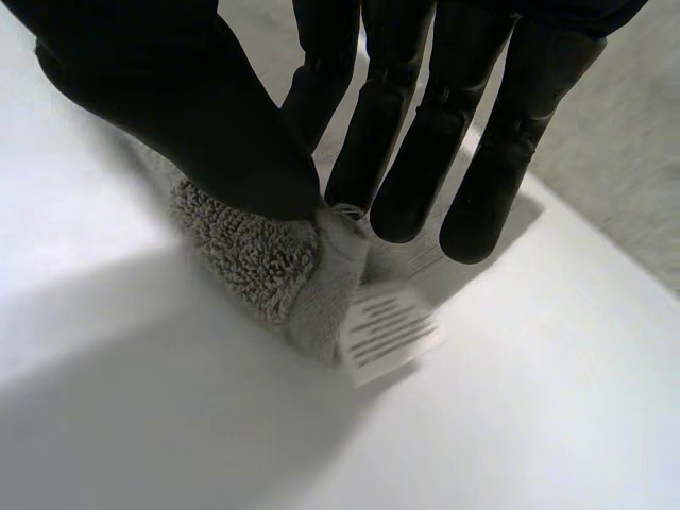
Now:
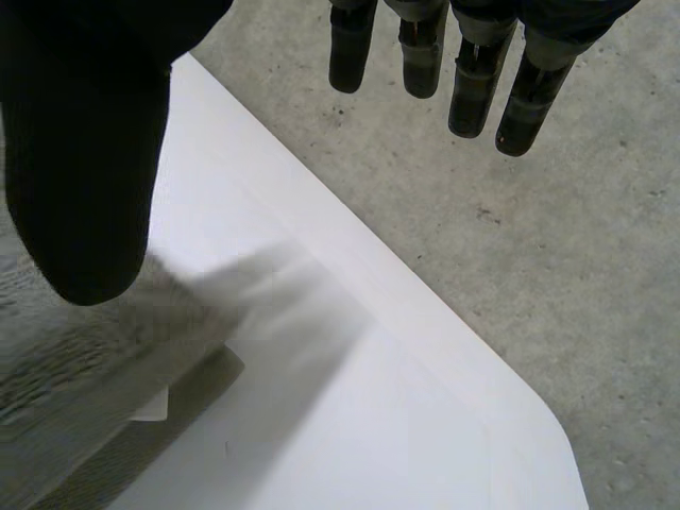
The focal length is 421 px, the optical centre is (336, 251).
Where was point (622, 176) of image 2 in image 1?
out of view
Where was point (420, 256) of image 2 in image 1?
[607, 217]
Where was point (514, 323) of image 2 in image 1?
out of view
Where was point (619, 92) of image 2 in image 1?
out of view
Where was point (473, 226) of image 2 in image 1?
[667, 186]
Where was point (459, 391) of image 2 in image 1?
[669, 327]
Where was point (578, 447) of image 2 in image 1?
out of view
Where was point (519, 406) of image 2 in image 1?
out of view
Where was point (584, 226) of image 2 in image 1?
out of view
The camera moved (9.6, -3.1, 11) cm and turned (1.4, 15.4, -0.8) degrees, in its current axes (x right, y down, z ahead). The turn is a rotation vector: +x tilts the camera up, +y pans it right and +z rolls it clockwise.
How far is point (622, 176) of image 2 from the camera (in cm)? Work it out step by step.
In image 1: out of view, so can't triangulate
Depth ≈ 41.8 cm
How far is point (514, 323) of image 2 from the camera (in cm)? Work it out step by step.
In image 1: out of view, so can't triangulate
Depth ≈ 48.8 cm
